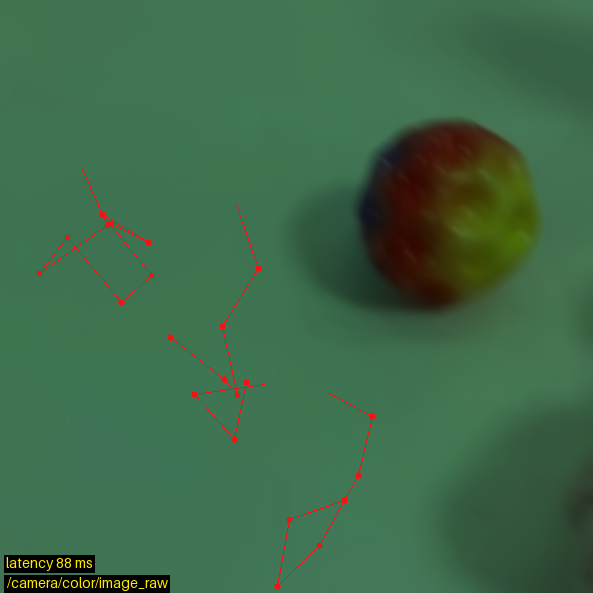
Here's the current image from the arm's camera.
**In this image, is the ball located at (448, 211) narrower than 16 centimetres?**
yes

